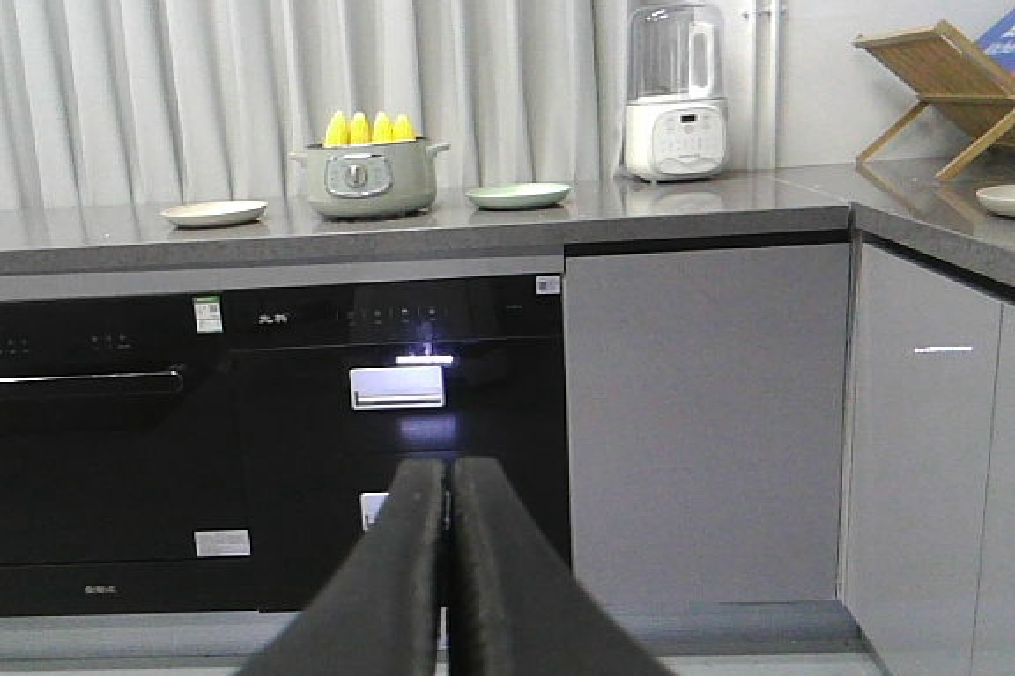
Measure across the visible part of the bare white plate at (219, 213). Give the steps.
Physical size ≈ 18.9 cm
Edges: (161, 213), (261, 213)
Size in pixels = 261 - 161 = 100 px
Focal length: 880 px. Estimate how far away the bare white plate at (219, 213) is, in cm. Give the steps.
Distance from the camera = focal length · physical size / size in pixels = 880 · 18.9 / 100 = 166.3 cm
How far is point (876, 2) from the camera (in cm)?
189.7
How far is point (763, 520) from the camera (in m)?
1.55
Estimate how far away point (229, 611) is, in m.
1.66
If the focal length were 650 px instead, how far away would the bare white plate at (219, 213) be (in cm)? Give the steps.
Distance from the camera = focal length · physical size / size in pixels = 650 · 18.9 / 100 = 122.8 cm
